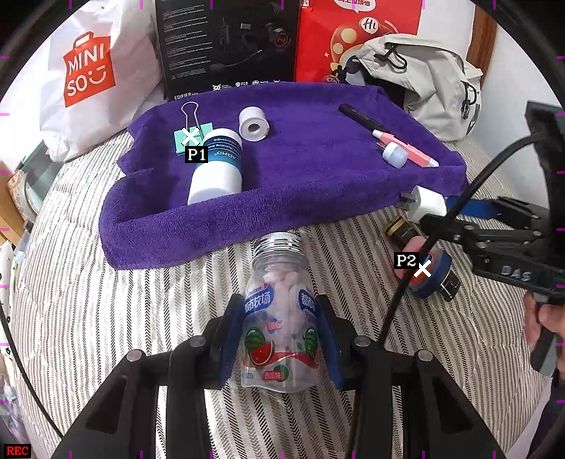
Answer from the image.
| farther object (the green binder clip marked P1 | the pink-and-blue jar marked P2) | green binder clip |
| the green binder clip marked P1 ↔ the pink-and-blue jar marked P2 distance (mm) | 230 |
